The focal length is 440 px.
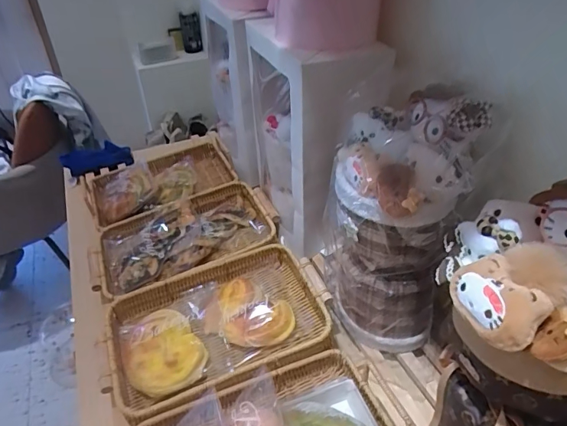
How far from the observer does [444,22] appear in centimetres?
71.3

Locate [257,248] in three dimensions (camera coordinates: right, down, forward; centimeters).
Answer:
(-4.3, 5.9, 73.0)

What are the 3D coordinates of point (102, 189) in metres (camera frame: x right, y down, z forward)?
(-0.402, -0.052, 0.974)

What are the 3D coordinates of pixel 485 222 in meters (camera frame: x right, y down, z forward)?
(0.191, 0.009, 0.414)

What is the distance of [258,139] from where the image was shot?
2.850 feet

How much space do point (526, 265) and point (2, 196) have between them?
1.56 metres

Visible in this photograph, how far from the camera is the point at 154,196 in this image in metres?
0.90

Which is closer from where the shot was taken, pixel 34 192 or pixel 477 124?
pixel 477 124

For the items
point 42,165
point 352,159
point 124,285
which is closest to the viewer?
point 352,159

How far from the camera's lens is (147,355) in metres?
0.60

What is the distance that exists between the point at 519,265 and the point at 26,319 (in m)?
1.94

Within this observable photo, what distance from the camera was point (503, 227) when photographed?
1.326 feet

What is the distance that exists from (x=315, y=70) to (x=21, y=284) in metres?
2.02

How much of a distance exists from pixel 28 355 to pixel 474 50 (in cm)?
173.5

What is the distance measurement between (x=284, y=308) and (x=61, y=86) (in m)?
1.28

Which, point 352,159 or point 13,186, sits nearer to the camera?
point 352,159

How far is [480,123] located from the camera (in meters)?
0.48

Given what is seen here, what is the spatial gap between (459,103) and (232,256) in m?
0.41

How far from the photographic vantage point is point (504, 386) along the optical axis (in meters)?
0.39

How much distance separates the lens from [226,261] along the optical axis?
0.72 m

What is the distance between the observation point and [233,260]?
71.8 cm

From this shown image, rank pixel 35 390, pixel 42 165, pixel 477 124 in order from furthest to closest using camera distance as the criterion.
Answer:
pixel 35 390 > pixel 42 165 > pixel 477 124

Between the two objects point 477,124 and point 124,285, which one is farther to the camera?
point 124,285
